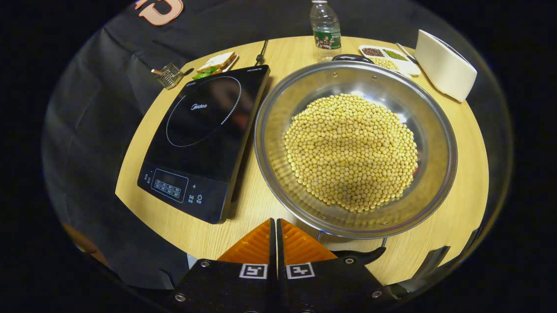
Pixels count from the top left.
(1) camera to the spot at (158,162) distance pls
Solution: Roughly 23.5 cm
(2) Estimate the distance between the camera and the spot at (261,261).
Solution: Roughly 7.2 cm
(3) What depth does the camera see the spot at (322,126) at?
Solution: Roughly 22.2 cm
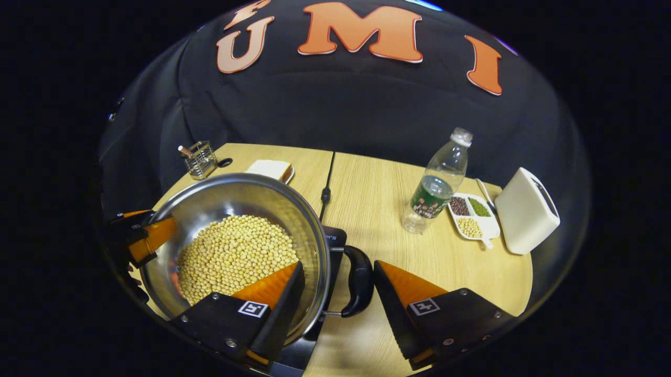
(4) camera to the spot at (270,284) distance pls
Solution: Roughly 10.1 cm
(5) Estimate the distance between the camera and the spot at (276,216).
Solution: Roughly 21.3 cm
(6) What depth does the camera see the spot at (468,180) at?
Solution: Roughly 47.4 cm
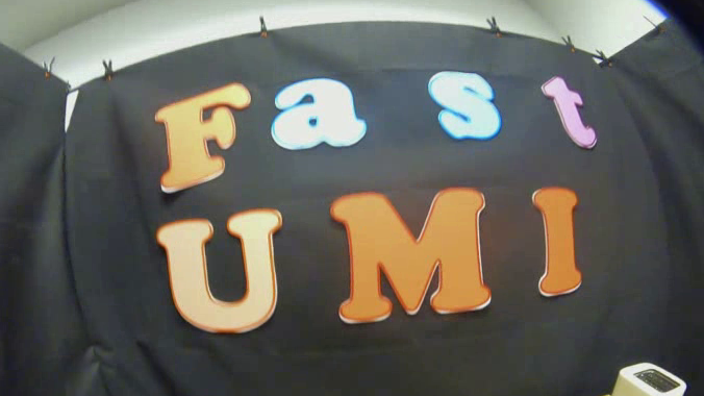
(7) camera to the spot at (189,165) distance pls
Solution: Roughly 77.3 cm
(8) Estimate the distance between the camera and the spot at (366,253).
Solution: Roughly 70.7 cm
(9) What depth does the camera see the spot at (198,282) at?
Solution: Roughly 70.9 cm
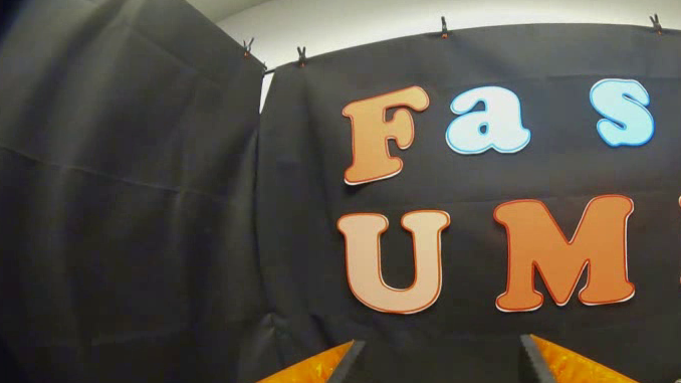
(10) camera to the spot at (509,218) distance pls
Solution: Roughly 66.2 cm
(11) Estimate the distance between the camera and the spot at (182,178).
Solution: Roughly 85.5 cm
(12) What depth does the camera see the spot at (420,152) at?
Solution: Roughly 82.6 cm
